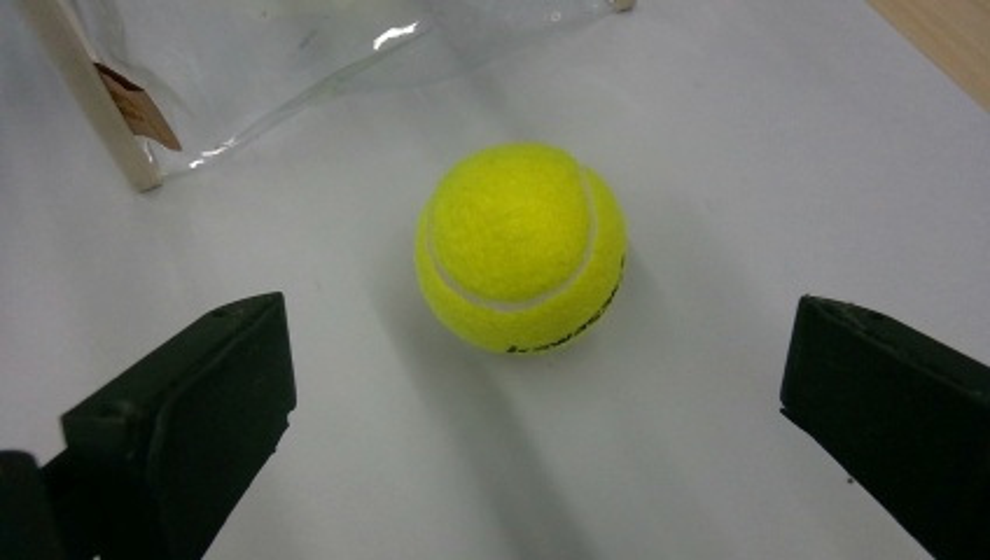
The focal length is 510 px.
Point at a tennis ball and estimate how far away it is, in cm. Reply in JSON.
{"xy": [521, 236], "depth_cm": 13.1}
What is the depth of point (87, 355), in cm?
18.1
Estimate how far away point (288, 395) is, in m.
0.080
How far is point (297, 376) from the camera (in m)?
0.180
